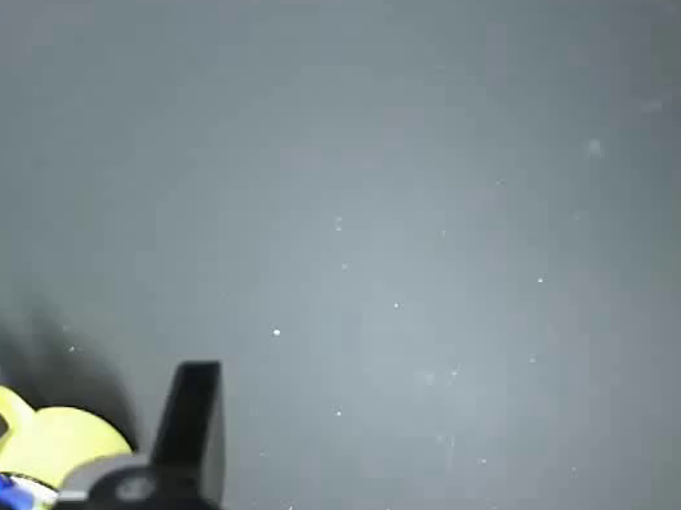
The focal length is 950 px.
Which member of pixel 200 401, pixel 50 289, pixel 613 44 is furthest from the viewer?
pixel 50 289

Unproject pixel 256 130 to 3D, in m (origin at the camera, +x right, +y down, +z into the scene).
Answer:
(-0.044, -0.064, 0.489)

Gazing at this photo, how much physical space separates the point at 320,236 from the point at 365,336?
0.063 metres

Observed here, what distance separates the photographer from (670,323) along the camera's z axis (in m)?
0.507

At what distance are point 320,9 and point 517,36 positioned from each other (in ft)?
0.316

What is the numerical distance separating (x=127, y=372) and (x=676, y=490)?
0.321m

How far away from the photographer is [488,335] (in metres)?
0.518

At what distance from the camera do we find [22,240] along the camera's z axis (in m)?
0.520

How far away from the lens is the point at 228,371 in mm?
538

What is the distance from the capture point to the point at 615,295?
50.4cm

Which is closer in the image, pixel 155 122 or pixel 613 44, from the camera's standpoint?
pixel 613 44

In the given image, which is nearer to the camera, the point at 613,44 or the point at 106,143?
the point at 613,44

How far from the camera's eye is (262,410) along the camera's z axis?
54.5 centimetres

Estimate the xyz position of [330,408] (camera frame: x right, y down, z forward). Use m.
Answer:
(-0.006, 0.089, 0.541)

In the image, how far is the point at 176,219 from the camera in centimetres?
50.9

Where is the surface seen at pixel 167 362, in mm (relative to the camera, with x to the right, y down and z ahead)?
(-100, 62, 539)

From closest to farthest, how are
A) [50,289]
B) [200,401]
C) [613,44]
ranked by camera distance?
[200,401] < [613,44] < [50,289]

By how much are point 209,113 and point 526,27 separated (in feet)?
0.534

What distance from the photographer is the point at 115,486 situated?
0.113 metres

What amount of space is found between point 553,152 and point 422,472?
0.200 metres

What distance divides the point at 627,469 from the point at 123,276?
0.999 ft

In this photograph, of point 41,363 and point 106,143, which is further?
point 41,363

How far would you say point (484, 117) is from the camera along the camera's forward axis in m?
0.477
